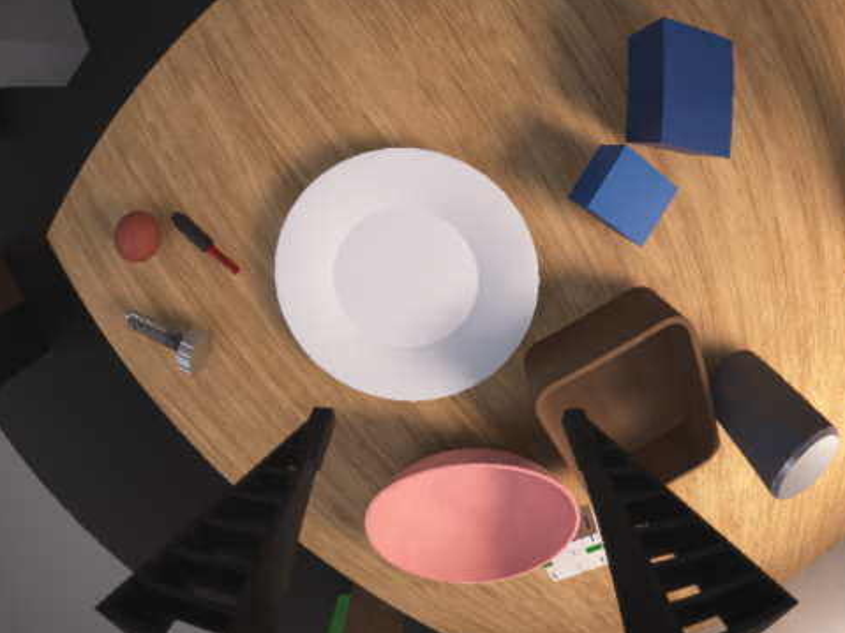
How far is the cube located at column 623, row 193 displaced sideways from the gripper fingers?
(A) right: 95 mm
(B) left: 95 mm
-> (A)
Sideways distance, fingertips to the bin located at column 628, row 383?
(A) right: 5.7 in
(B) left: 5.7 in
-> (A)
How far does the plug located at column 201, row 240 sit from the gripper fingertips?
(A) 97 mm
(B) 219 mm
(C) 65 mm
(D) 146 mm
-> (B)
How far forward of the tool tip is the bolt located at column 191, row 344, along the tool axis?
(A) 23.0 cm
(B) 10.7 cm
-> (B)
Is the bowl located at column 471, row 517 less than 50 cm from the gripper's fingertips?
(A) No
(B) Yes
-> (B)
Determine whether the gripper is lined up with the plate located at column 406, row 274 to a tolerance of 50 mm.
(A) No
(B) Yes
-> (B)
